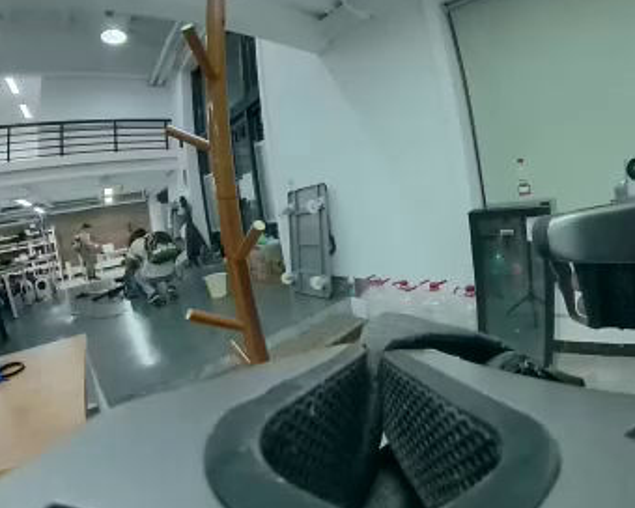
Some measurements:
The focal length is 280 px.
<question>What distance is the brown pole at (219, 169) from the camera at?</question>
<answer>about 405 mm</answer>
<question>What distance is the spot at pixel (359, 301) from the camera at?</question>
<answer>about 2509 mm</answer>
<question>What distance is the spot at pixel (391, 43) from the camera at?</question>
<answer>about 1789 mm</answer>
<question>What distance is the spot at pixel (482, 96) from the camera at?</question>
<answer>about 1530 mm</answer>
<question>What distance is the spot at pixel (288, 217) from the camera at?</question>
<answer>about 3028 mm</answer>
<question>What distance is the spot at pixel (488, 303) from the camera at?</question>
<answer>about 1241 mm</answer>
